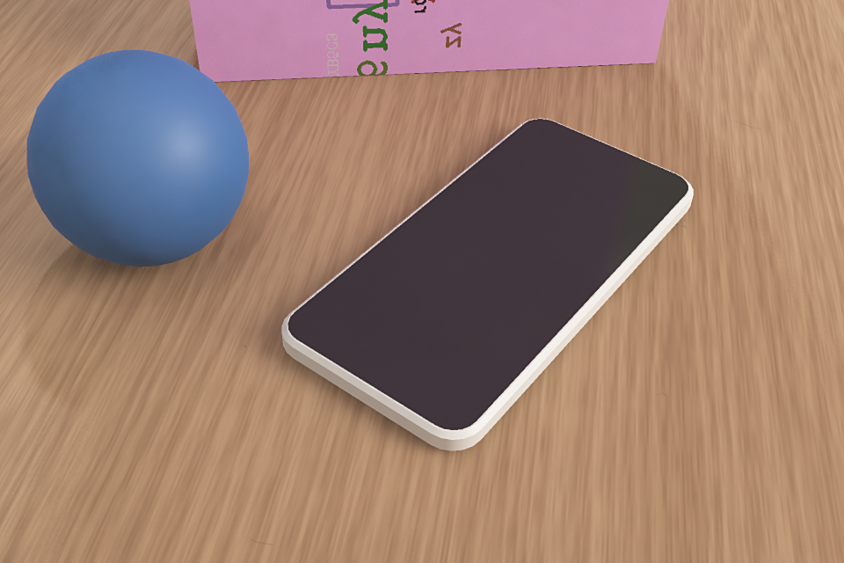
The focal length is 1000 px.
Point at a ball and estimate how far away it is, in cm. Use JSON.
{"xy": [137, 157], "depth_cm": 28.1}
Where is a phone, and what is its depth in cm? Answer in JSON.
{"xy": [486, 281], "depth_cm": 31.3}
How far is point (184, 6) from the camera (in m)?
0.449
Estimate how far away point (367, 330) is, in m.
0.297
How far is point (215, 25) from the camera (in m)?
0.387
